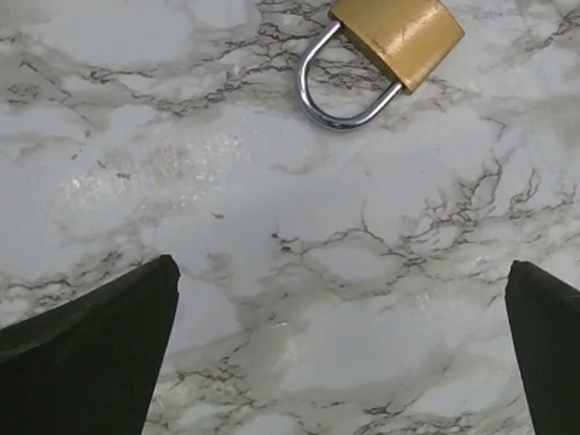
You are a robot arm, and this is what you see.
Along the approach axis, how far is the padlock located at (394, 19) ahead of the jaws?
The padlock located at (394, 19): 20.1cm.
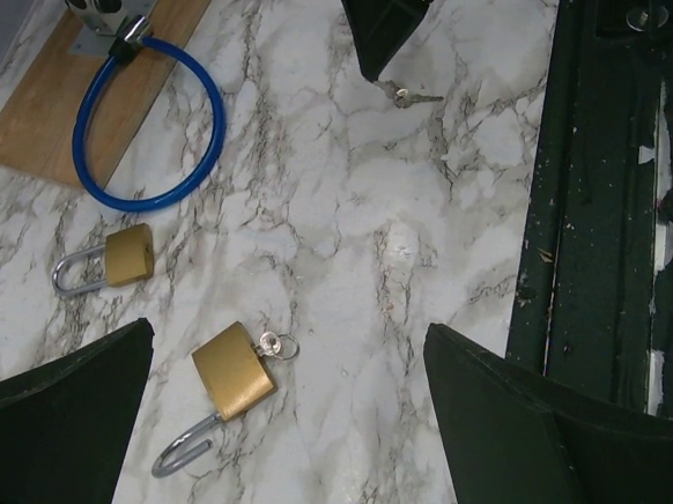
Along the approach axis, how far is the marble ahead of the jaws?
The marble: 21.7cm.
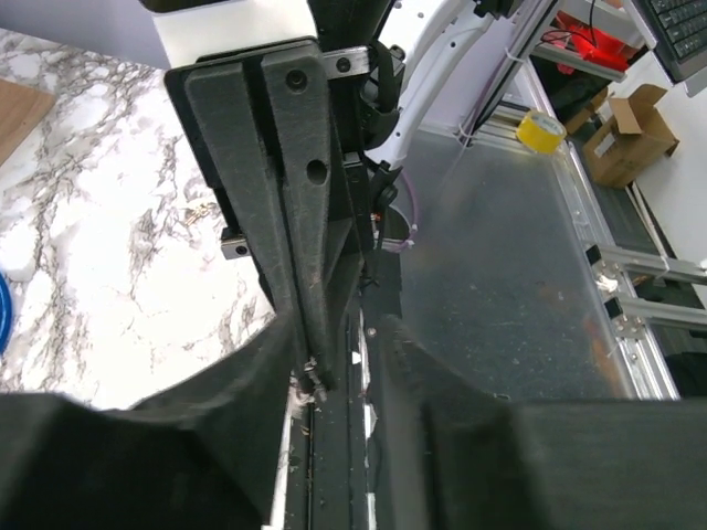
Along the approach axis, how far is the marble ahead of the jaws?
The marble: 21.3cm.
